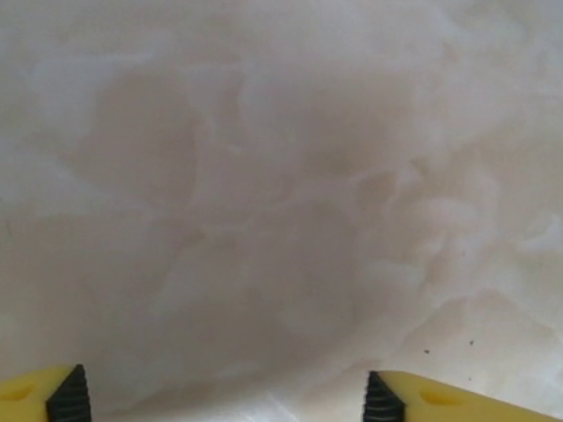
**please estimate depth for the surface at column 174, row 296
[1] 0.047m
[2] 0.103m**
2

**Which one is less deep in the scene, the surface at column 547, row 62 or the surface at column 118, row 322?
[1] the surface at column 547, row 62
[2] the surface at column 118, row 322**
2

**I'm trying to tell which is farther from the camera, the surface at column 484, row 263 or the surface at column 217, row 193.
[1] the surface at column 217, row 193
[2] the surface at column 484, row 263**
2

